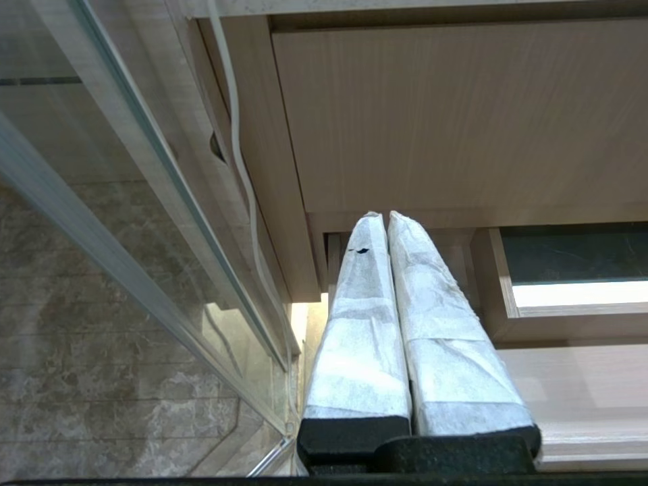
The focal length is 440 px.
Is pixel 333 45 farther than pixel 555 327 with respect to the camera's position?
No

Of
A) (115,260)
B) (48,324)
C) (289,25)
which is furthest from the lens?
(48,324)

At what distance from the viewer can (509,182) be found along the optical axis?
0.533m

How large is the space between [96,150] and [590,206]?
58.8cm

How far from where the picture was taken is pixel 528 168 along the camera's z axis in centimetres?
51.2

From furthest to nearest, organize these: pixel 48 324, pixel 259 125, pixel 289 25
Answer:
pixel 48 324, pixel 259 125, pixel 289 25

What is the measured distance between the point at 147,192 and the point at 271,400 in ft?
1.570

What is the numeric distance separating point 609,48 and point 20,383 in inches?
44.39

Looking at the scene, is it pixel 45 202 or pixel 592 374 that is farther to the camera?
pixel 592 374

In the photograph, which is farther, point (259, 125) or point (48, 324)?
point (48, 324)

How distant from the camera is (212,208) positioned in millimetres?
466

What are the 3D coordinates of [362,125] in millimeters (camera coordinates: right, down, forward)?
(41, -121, 454)

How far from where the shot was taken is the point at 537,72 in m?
0.396

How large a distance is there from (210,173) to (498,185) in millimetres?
345

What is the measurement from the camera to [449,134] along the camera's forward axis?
0.464 meters

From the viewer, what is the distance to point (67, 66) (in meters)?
0.260

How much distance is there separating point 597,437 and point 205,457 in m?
0.672

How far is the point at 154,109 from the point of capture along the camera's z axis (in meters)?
0.354

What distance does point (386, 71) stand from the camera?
15.69 inches

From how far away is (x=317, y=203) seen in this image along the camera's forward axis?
0.566 meters

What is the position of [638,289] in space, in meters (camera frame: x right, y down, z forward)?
(0.578, 0.086, 0.766)

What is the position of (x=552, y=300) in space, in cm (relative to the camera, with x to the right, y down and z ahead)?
(41.2, 10.3, 76.4)

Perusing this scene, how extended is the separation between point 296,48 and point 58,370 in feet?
2.870
